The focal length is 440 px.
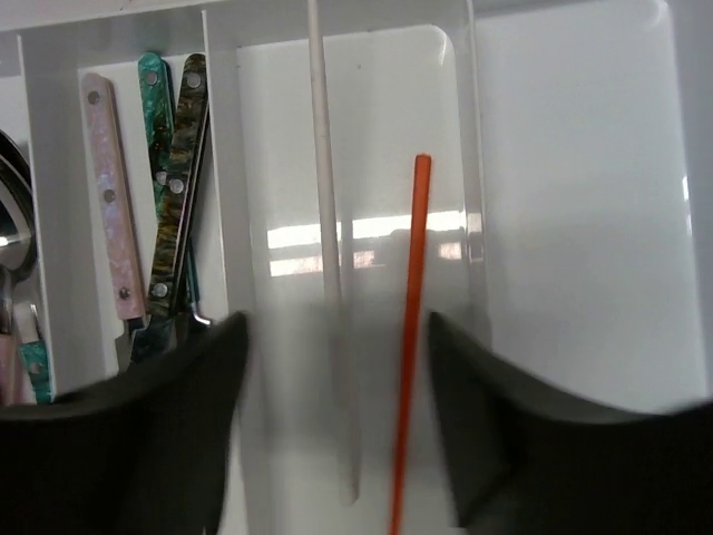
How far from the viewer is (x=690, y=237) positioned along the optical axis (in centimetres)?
18.5

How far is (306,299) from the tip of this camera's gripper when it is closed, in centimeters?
5.4

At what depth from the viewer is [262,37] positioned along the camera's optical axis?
0.19m

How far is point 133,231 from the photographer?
20.7 centimetres

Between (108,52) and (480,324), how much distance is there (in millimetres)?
208

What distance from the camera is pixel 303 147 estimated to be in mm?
198

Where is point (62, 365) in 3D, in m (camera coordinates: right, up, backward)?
(-0.131, -0.040, -0.192)

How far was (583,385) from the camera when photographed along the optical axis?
19.2cm

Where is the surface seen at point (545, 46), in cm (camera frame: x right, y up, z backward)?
(8.1, 9.8, -18.6)

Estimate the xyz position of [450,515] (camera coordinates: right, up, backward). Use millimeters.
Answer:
(43, -110, -198)

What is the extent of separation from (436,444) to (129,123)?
8.15 inches

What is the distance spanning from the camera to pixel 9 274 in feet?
0.67

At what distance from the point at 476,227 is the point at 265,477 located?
0.15 meters

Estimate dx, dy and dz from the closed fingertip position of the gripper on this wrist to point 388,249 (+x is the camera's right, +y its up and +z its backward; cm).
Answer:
(2.0, 2.8, -4.7)

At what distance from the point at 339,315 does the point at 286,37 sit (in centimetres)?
12.7

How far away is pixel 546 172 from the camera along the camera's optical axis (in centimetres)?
18.9

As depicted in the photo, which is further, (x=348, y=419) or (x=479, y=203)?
(x=348, y=419)

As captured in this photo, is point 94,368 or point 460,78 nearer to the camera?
point 460,78

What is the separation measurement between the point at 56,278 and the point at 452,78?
19.5 centimetres

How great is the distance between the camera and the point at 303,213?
199 mm

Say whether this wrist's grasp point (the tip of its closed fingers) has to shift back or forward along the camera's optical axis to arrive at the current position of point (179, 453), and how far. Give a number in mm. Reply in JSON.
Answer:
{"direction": "back", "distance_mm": 59}

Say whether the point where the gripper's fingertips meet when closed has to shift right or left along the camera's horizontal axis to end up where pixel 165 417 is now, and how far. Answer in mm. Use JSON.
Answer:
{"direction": "left", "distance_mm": 30}

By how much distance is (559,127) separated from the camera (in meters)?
0.19
